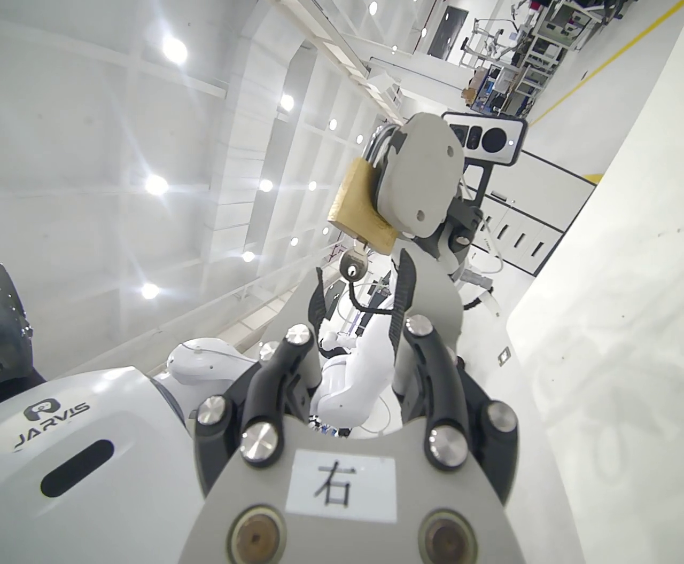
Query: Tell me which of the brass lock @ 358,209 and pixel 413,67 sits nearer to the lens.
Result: the brass lock @ 358,209
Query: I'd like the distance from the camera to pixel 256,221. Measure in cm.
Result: approximately 493.8 centimetres
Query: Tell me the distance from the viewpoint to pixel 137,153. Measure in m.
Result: approximately 2.885 metres
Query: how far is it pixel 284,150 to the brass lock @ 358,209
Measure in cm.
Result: approximately 507.1 centimetres
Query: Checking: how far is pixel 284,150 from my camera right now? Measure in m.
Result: approximately 4.583 metres
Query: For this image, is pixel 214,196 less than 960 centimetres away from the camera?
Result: yes
